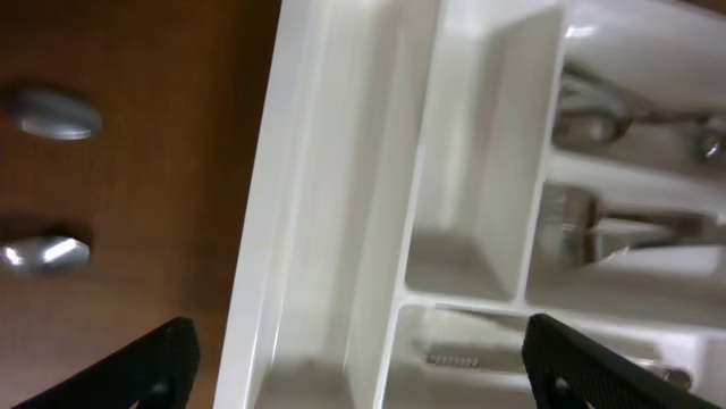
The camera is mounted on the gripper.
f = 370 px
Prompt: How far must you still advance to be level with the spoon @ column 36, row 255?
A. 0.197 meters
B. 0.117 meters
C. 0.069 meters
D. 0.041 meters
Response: B

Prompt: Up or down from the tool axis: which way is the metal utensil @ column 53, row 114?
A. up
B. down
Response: A

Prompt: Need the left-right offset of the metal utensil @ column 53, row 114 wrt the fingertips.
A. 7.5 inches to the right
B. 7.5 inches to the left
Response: B

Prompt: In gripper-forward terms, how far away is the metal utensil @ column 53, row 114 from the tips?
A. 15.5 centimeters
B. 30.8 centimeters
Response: A

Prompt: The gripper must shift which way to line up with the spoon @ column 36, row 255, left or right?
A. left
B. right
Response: A

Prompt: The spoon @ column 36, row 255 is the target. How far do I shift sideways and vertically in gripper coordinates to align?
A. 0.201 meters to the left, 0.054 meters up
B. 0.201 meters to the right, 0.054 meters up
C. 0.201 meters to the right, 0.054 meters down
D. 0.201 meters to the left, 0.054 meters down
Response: D

